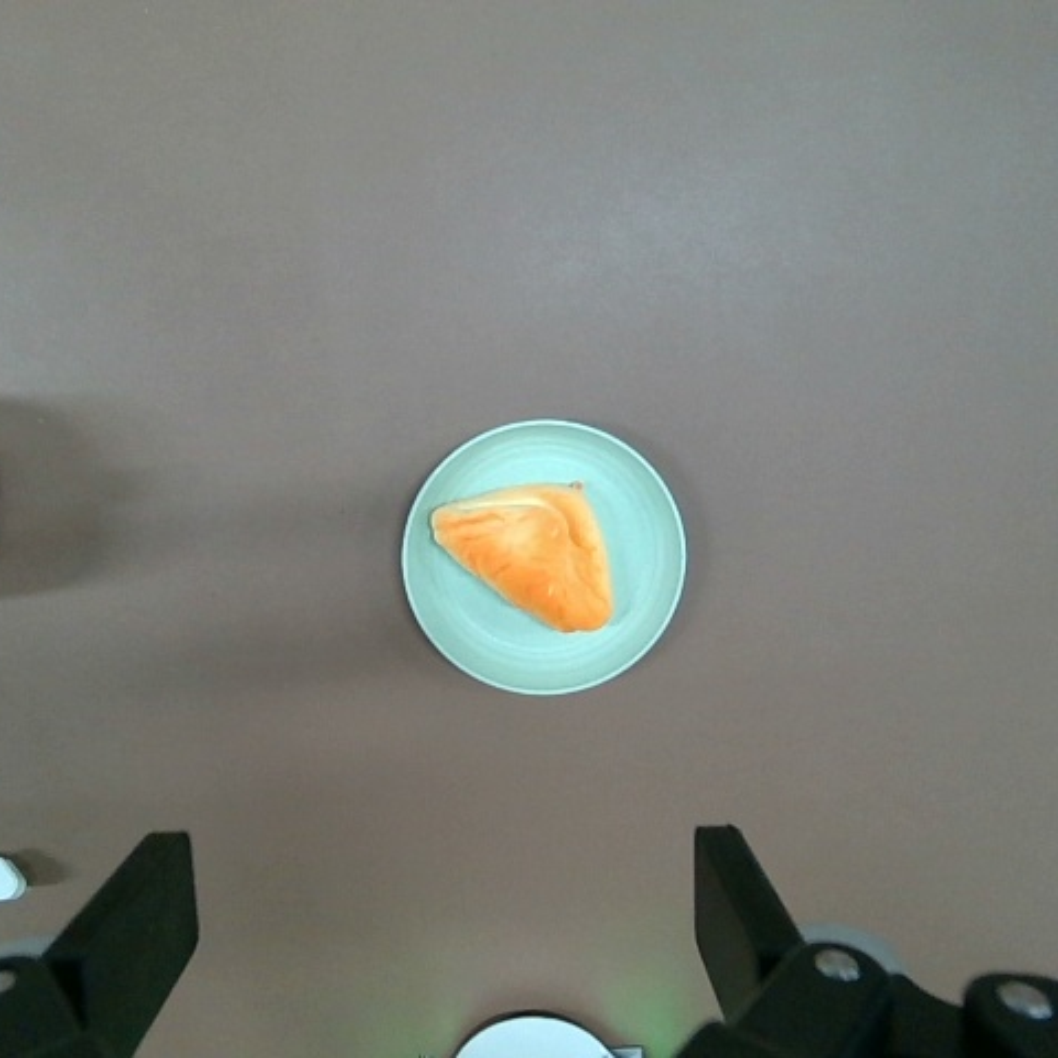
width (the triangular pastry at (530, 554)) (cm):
10.7
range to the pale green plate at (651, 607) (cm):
61.9
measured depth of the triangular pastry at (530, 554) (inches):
22.9
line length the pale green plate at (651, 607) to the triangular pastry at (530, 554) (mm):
105
